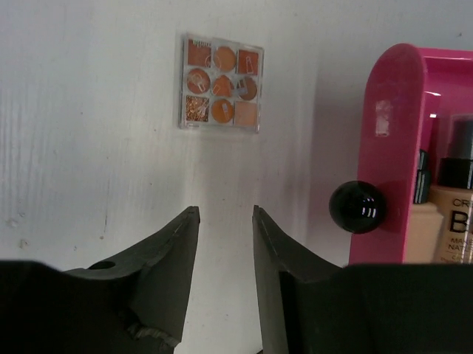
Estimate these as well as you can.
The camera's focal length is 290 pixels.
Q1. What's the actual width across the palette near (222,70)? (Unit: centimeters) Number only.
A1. 6.8

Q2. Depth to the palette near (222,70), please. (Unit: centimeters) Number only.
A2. 23.0

